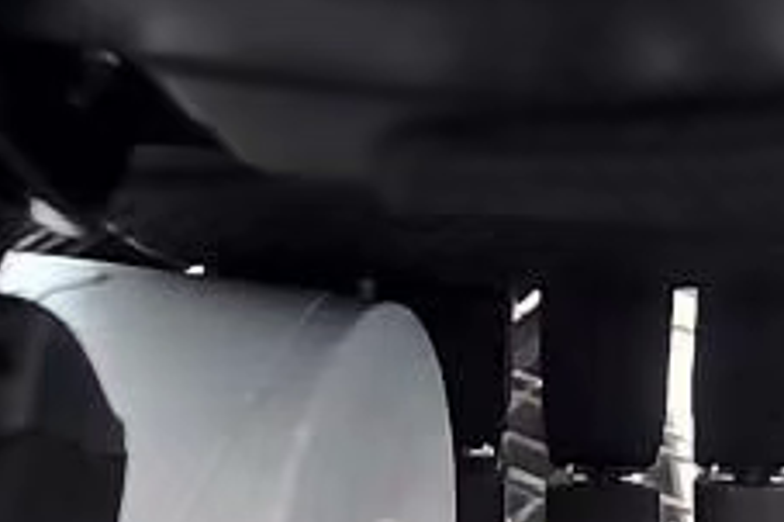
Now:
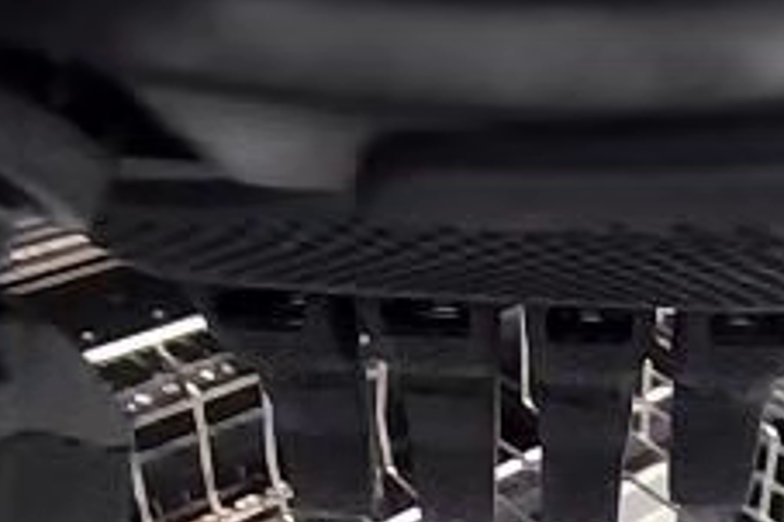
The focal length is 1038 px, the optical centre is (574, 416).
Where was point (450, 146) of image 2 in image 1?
on the gripper
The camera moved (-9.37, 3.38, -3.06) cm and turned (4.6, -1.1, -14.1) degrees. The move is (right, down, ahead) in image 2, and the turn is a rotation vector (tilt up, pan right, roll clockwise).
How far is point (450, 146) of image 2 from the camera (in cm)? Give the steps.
In image 1: it moves with the camera, so can't triangulate
Depth by eye ≈ 6.2 cm
